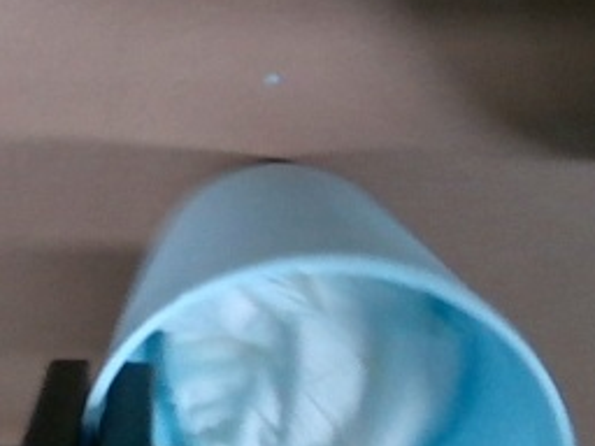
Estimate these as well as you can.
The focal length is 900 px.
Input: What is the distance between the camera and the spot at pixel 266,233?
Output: About 15.8 centimetres.
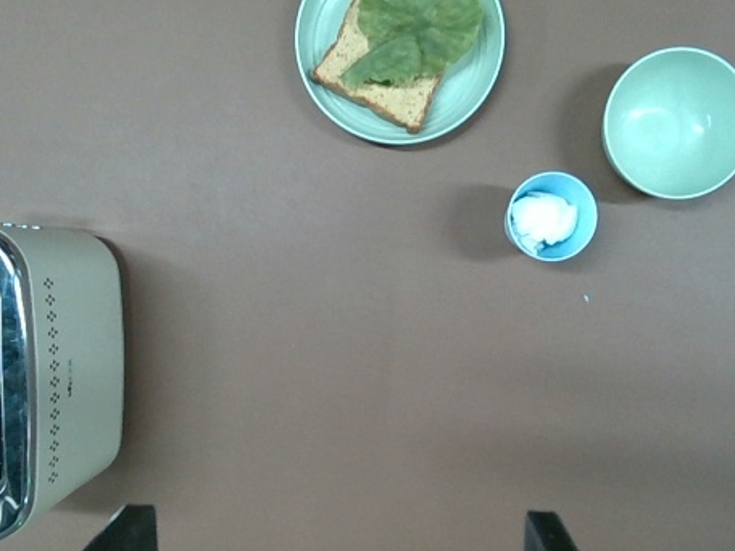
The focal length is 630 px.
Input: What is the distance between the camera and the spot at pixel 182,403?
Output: About 64.5 centimetres.
